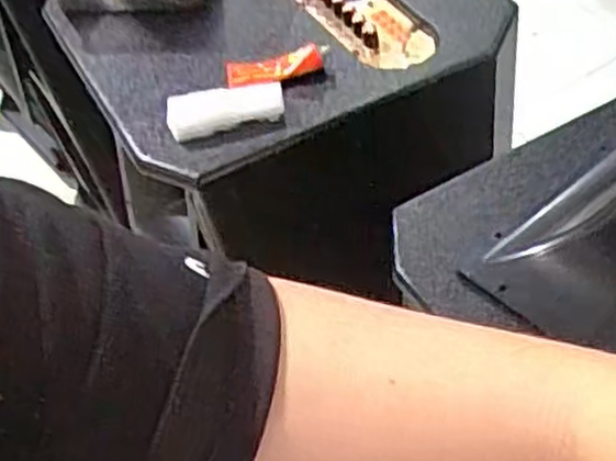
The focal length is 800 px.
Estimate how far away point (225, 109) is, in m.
0.61
